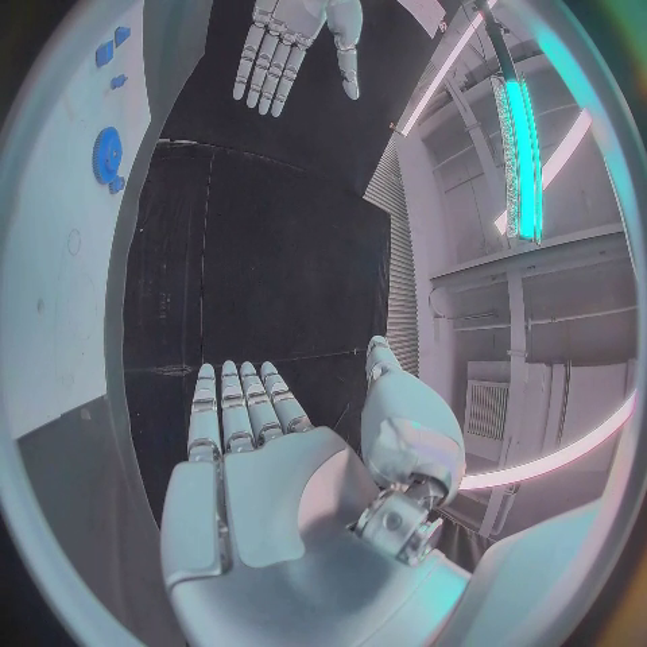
In this photo, of pixel [360, 130] and pixel [166, 440], the one closer to the camera is pixel [166, 440].
Pixel [183, 214] lies at roughly 57.0 centimeters from the camera.
The straight-line distance between pixel [166, 440] and pixel [183, 214] is 72.7 centimeters.
Of pixel [450, 170] and pixel [409, 279], the one sitting further away is pixel [450, 170].
As the crow flies, pixel [322, 270] to pixel [409, 279] is 86.2 centimeters.
Seen from the camera, of pixel [188, 282] and pixel [322, 270] the further one is pixel [322, 270].
Pixel [360, 130] and pixel [450, 170] are 237.0 centimeters apart.
